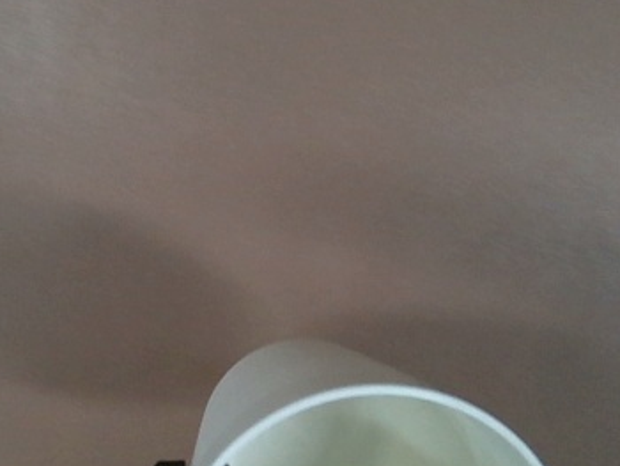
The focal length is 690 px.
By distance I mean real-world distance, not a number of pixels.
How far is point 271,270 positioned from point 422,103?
3.26 inches

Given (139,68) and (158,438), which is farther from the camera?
(158,438)

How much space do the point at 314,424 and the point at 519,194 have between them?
118 millimetres

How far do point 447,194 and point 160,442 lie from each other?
15.0cm

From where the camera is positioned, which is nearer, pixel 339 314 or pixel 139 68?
pixel 139 68

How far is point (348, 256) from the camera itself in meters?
0.27

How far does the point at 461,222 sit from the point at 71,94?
153mm

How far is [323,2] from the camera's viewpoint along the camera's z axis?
0.25m

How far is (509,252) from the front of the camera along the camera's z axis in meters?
0.27

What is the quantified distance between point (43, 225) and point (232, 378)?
0.336 feet

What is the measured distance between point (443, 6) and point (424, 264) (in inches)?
3.71

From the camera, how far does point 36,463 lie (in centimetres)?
26.8

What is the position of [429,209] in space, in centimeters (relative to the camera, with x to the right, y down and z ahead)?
(4.4, -0.8, 26.6)

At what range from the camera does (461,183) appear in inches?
10.47

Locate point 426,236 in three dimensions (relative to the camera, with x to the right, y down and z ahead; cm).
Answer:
(4.3, 0.2, 26.8)

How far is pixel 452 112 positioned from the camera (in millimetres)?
261

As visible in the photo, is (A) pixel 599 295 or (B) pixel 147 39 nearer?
(B) pixel 147 39

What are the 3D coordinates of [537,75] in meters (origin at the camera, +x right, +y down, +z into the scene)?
(0.082, -0.057, 0.262)

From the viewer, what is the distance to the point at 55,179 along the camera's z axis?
0.25 metres

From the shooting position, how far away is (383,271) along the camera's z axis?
269 millimetres

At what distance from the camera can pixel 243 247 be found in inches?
10.31
